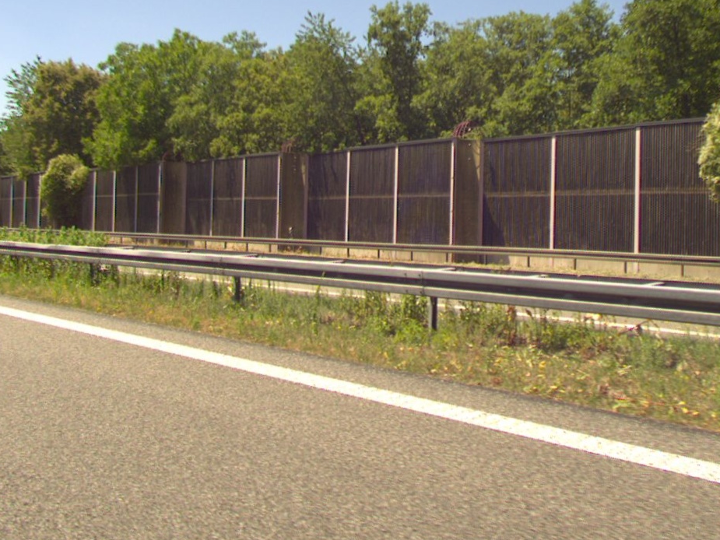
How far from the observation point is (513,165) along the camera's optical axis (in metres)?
33.1

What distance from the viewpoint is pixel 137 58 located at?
173 feet

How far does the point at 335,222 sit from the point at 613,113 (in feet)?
51.8

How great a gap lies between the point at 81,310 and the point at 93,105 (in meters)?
57.9

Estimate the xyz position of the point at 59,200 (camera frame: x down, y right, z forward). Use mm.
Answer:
(-5406, -23639, 61954)

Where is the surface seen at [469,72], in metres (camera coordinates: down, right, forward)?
(-9.50, 5.43, 37.68)

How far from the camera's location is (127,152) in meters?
51.9

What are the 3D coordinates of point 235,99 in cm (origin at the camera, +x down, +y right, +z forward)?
(-1025, -771, 4771)

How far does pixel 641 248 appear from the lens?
92.0 ft

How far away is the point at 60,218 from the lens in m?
62.4

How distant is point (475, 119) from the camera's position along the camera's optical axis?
3611 cm

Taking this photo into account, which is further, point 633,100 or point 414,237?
point 414,237

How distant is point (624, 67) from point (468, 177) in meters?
8.40

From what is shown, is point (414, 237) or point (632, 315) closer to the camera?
point (632, 315)

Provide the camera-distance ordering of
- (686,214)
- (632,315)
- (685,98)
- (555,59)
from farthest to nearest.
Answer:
1. (555,59)
2. (685,98)
3. (686,214)
4. (632,315)

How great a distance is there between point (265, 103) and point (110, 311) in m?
39.0

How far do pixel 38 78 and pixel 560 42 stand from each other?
48.7 m

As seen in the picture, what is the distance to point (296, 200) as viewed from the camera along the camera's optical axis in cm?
4330

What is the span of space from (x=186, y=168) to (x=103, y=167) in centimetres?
631

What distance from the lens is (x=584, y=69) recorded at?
37.1 metres

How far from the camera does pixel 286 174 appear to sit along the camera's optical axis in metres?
43.0

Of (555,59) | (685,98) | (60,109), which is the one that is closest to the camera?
(685,98)
